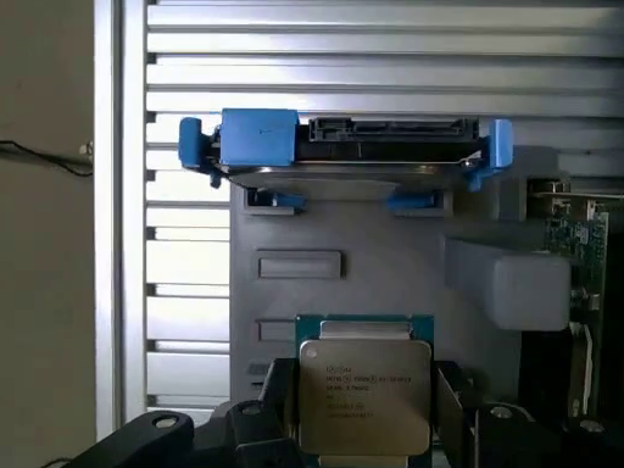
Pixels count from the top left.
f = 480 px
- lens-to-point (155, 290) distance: 13.4 inches
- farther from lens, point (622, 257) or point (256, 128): point (622, 257)
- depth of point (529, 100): 12.4 inches
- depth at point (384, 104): 12.6 inches
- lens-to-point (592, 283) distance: 9.4 inches
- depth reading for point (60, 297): 47.1 inches
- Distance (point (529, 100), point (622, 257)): 4.7 inches
